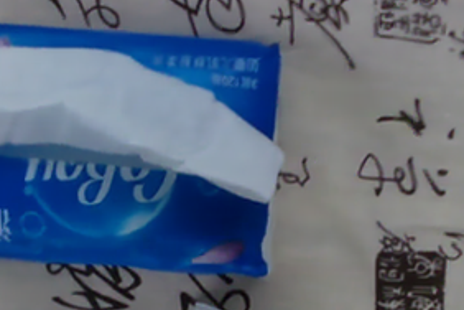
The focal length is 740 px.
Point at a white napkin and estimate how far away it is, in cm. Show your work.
Location: (32, 98)
Endpoints: (99, 160), (117, 54)
Apparent size = sqrt((117 - 99)^2 + (160 - 54)^2) = 108 px
Real size: about 4.0 cm
Distance = focal length * real size / apparent size = 740 * 4.0 / 108 = 27.4 cm
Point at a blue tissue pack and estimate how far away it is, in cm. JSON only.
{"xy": [46, 210], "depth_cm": 29.0}
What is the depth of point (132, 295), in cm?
34.1
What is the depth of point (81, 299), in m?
0.34
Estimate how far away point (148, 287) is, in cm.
34.1
